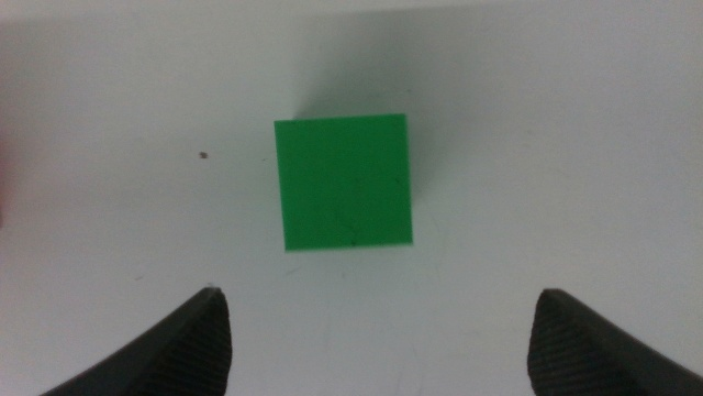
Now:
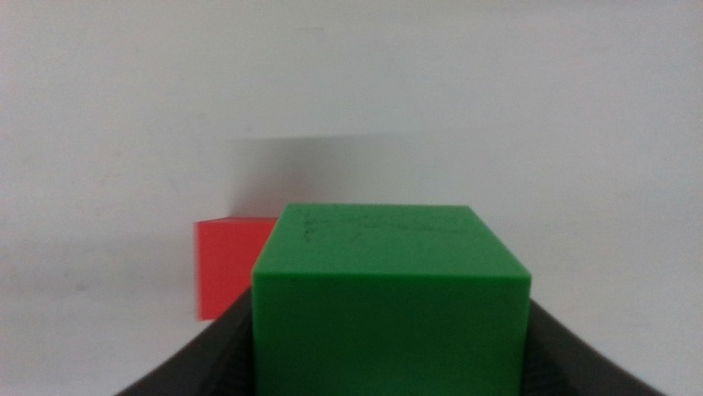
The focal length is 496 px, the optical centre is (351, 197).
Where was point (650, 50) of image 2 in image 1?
out of view
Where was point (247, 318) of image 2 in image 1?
on the gripper
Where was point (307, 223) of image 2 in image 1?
moved
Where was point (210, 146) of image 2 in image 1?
out of view
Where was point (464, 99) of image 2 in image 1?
out of view
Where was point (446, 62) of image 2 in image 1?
out of view
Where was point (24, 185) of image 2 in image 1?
out of view
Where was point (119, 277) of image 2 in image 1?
out of view
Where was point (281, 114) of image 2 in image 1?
out of view
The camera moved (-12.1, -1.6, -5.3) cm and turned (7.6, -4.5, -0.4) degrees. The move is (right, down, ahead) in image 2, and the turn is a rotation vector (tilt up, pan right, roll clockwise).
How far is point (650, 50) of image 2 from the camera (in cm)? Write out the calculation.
Match in image 1: out of view, so can't triangulate
Estimated depth ≈ 28.2 cm
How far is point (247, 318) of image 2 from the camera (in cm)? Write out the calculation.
Match in image 1: it moves with the camera, so can't triangulate
Estimated depth ≈ 9.9 cm
